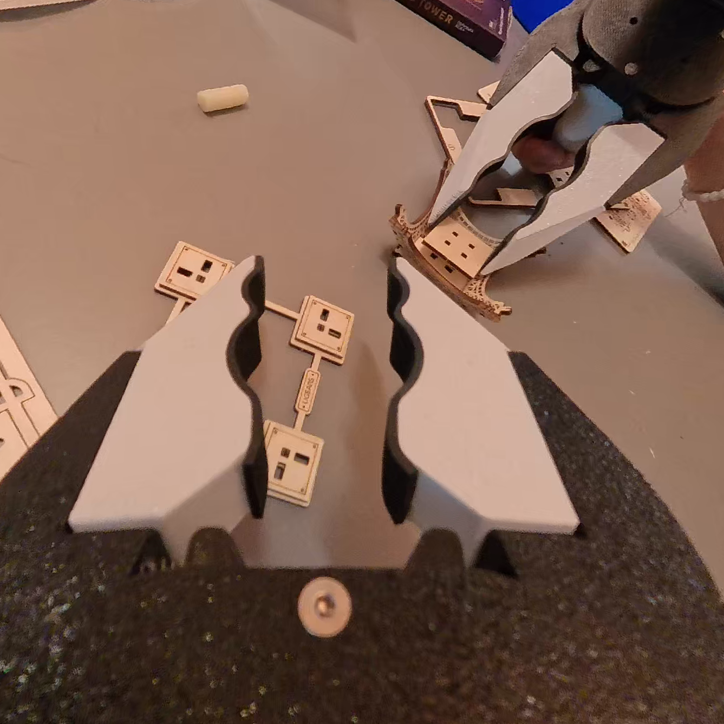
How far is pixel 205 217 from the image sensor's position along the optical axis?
185 millimetres

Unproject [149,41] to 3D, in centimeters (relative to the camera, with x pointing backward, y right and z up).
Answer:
(-20.0, -11.2, 16.9)

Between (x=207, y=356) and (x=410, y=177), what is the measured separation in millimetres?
207

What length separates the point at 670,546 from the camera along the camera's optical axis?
2.66 inches

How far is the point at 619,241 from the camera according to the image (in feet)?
1.06

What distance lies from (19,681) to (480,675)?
47 mm

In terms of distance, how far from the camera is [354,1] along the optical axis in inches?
11.51

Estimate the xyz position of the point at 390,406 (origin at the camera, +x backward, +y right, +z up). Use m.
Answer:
(-0.195, 0.011, -0.017)

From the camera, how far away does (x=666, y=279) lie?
33.9cm

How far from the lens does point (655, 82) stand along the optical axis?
0.20 meters

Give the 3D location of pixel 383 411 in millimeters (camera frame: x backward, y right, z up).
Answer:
(-196, 8, -19)

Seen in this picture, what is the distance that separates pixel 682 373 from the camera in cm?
30.3

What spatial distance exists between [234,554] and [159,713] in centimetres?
1.8

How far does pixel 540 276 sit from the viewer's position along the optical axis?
0.902 ft

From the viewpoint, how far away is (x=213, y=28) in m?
0.22
